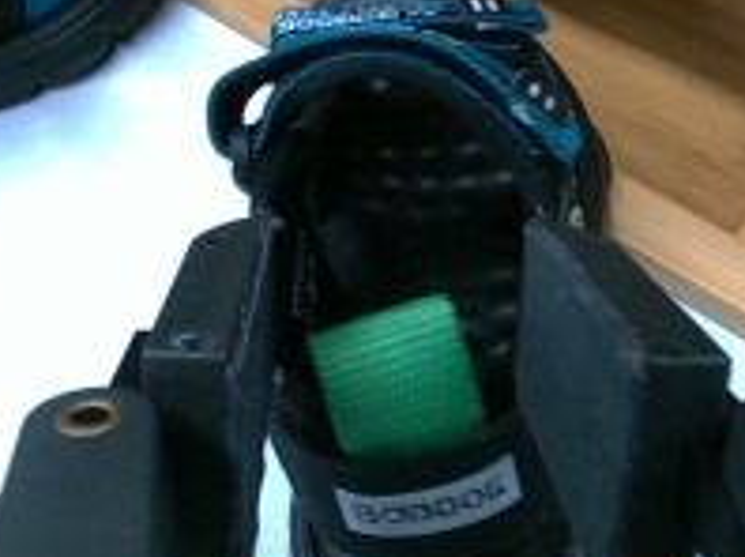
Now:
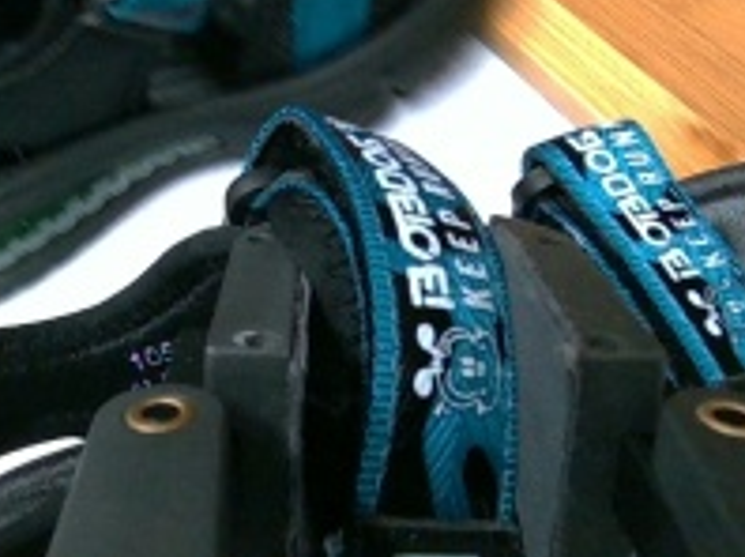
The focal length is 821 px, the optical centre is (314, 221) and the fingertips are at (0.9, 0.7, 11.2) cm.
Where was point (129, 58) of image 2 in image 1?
out of view
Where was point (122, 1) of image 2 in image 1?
out of view
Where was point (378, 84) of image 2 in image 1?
[98, 29]
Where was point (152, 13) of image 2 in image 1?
out of view
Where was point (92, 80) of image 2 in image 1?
out of view
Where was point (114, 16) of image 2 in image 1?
out of view
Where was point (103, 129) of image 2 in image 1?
out of view
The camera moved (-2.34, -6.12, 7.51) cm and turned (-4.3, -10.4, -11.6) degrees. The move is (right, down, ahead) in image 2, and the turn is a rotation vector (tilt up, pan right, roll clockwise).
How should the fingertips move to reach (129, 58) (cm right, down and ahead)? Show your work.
Same point in image 1: out of view, so can't triangulate
Estimated depth ≈ 17.8 cm
Right of the camera = (x − centre x) × depth / focal length = (129 − 314) × 17.8 / 821 = -4.0 cm
Down from the camera = (y − centre y) × depth / focal length = (58 − 221) × 17.8 / 821 = -3.5 cm
From the fingertips = (right, down, depth) − fingertips = (-4.0, -3.5, 17.8) − (0.9, 0.7, 11.2) = (-4.9, -4.2, 6.6) cm
Between the fingers? no
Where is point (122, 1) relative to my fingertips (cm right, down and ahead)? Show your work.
Same point in image 1: out of view, so can't triangulate
Estimated depth ≈ 15.7 cm
Right of the camera = (x − centre x) × depth / focal length = (122 − 314) × 15.7 / 821 = -3.7 cm
Down from the camera = (y − centre y) × depth / focal length = (1 − 221) × 15.7 / 821 = -4.2 cm
From the fingertips = (right, down, depth) − fingertips = (-3.7, -4.2, 15.7) − (0.9, 0.7, 11.2) = (-4.6, -4.9, 4.5) cm
Between the fingers? no
